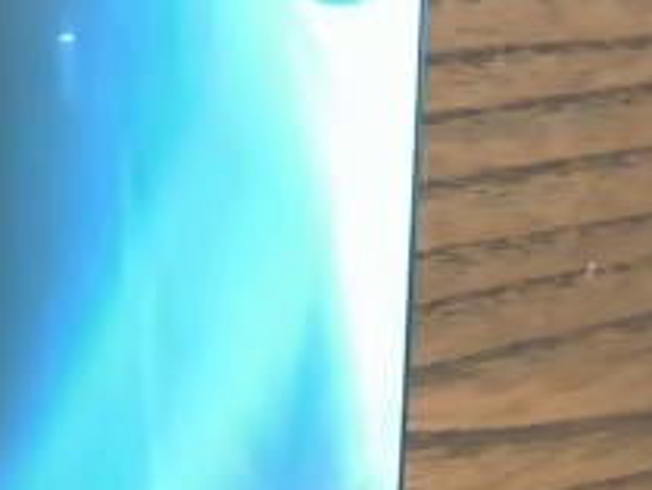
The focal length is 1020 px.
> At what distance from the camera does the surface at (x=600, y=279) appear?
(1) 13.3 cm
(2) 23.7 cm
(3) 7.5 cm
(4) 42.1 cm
1
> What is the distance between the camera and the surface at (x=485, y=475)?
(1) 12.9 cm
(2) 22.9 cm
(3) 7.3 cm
1
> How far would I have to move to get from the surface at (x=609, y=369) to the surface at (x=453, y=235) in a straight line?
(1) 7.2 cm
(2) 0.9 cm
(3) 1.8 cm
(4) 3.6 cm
4
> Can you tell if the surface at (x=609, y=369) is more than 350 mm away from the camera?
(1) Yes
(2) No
2
